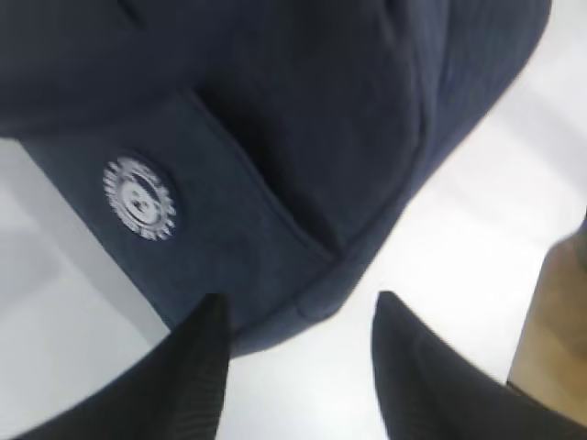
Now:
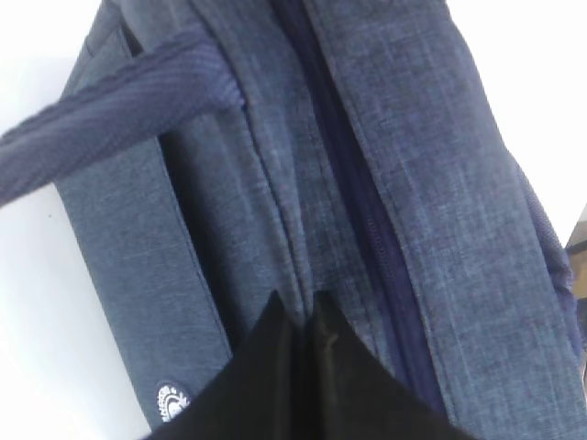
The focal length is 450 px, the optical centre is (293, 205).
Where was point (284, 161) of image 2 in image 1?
out of view
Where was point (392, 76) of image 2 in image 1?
out of view
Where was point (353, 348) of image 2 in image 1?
on the gripper
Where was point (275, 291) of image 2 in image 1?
moved
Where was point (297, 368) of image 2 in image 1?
on the gripper
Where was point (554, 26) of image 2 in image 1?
out of view
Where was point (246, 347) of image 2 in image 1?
on the gripper
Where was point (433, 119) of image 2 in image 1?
out of view
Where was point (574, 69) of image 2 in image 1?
out of view
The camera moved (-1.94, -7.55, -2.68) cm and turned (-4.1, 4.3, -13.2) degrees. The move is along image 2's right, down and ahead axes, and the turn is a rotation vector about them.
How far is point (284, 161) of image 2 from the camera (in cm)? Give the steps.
Match in image 1: out of view, so can't triangulate
Estimated depth ≈ 9.8 cm
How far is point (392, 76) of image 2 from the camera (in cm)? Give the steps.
Match in image 1: out of view, so can't triangulate
Estimated depth ≈ 10.4 cm
